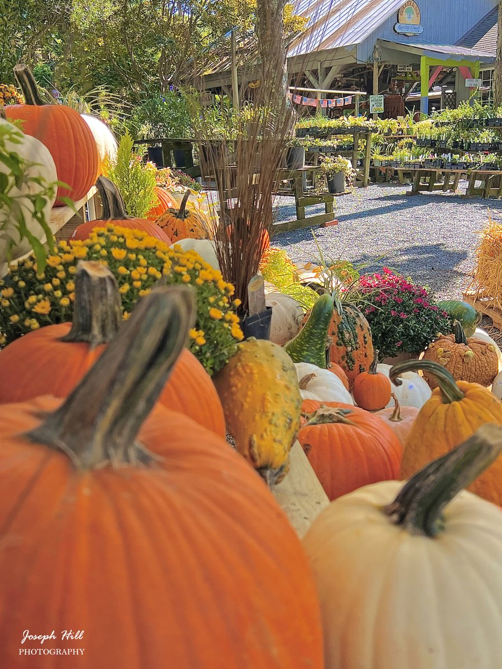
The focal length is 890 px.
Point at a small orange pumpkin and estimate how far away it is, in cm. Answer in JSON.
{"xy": [347, 446], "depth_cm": 173.9}
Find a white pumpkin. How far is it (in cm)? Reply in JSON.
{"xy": [321, 384], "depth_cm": 222.7}
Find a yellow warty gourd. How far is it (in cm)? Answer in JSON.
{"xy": [261, 405], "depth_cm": 152.4}
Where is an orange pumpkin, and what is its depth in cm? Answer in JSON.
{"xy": [58, 137], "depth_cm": 222.9}
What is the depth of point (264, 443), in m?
1.48
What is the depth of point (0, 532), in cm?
101.6
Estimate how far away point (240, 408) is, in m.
1.54
